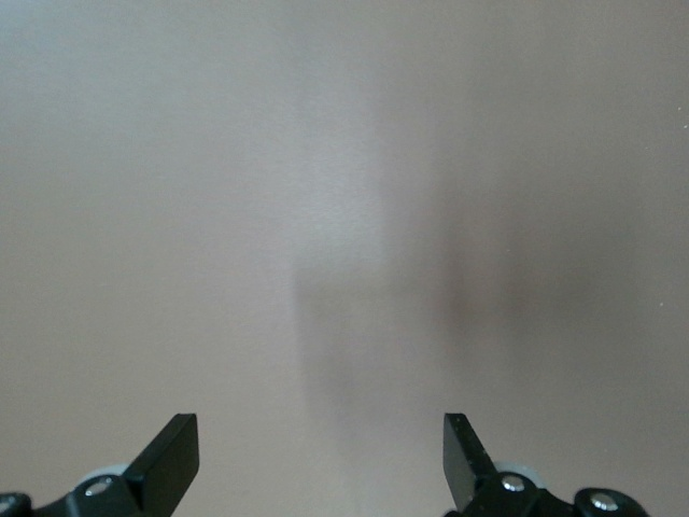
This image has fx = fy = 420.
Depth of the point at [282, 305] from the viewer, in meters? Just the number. 0.252
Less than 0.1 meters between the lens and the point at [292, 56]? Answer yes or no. No
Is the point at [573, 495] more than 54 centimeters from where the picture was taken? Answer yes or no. No
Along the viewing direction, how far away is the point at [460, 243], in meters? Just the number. 0.234
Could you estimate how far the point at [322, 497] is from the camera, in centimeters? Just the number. 26.3
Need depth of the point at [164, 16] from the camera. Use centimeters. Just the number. 24.0
